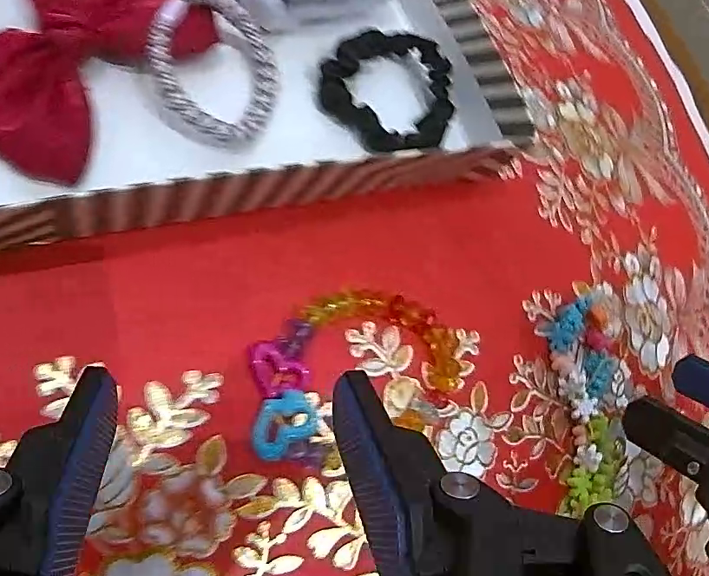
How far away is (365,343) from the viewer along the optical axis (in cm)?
18.9

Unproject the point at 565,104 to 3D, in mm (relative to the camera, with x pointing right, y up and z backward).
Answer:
(130, 103, -288)

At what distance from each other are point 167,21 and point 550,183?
195 millimetres

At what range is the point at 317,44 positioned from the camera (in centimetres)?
21.9

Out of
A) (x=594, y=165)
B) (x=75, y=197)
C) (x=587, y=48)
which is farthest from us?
(x=587, y=48)

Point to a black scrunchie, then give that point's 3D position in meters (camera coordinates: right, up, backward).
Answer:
[390, 89], at (0.019, 0.087, -0.227)

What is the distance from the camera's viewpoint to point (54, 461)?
0.254 feet

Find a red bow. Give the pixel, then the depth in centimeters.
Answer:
[64, 55], 15.3 centimeters

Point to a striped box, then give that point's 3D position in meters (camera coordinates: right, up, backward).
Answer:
[90, 219], at (-0.076, 0.020, -0.140)

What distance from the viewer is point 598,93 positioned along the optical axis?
12.23 inches

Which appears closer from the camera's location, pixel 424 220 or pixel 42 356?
pixel 42 356

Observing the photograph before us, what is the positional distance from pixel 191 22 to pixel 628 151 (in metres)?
0.270

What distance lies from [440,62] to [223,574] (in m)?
0.219

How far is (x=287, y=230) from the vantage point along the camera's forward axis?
189mm

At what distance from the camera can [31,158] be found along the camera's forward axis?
145 mm

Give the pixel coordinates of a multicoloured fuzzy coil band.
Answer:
(588,393)

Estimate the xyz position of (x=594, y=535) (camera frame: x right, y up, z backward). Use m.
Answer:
(0.042, -0.040, -0.075)

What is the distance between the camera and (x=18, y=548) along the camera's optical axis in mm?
60

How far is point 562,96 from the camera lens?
289 millimetres

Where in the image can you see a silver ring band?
(213, 71)

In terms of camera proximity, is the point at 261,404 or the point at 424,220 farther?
the point at 424,220

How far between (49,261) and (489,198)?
18.3 centimetres
